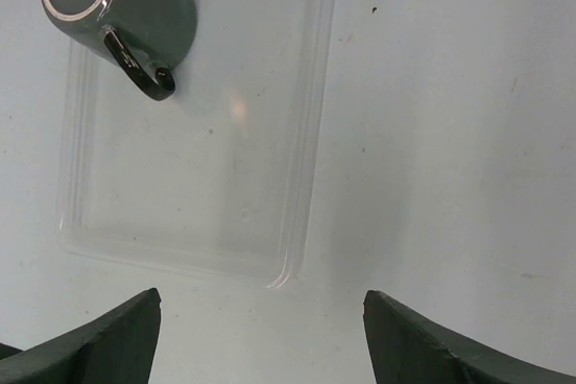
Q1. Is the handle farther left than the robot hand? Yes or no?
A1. yes

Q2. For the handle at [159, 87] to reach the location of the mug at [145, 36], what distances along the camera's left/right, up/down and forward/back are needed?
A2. 0.8 centimetres left, 3.5 centimetres up, 1.3 centimetres back

